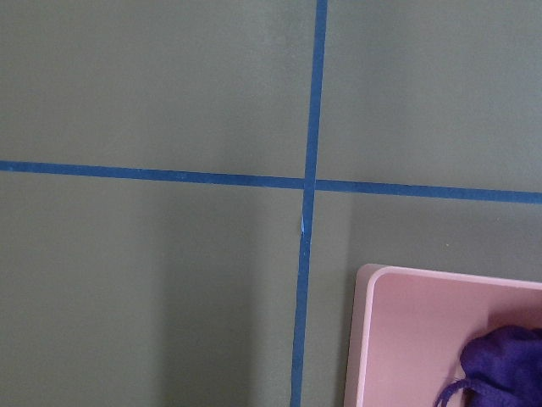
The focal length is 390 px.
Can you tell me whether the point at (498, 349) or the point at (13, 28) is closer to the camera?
The point at (498, 349)

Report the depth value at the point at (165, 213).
36.9 cm

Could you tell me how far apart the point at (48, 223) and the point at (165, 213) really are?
11.5 cm

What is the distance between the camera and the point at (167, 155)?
37.1 cm

